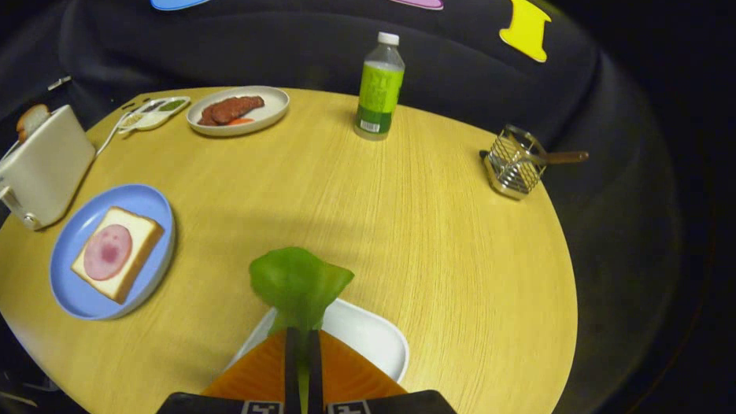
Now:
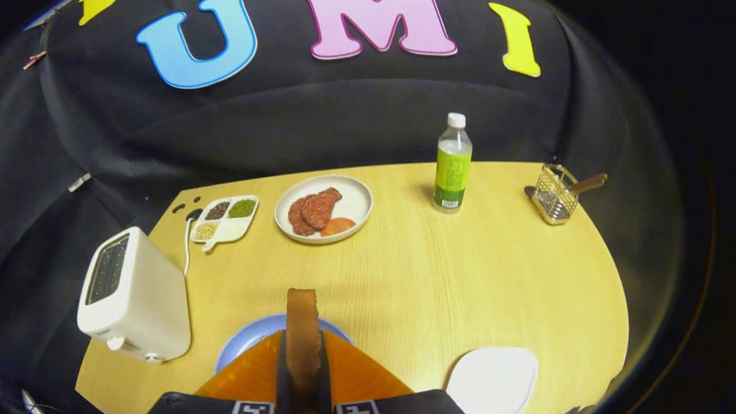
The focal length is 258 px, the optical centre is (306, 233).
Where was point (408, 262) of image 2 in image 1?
[288, 167]
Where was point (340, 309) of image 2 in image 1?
[193, 197]
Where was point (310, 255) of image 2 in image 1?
[201, 145]
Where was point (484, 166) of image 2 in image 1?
[440, 119]
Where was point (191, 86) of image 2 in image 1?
[171, 8]
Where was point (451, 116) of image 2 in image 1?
[382, 34]
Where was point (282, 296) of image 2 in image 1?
[155, 175]
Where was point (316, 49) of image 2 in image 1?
out of view
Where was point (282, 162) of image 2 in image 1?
[233, 77]
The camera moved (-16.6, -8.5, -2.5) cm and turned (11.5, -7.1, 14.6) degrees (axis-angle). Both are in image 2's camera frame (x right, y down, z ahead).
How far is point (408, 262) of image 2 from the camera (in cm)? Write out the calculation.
Same point in image 1: (288, 167)
Lens distortion: too large to triangulate
Depth ≈ 39.7 cm
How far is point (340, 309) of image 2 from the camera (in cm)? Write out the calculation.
Same point in image 1: (193, 197)
Lens distortion: too large to triangulate
Depth ≈ 36.7 cm
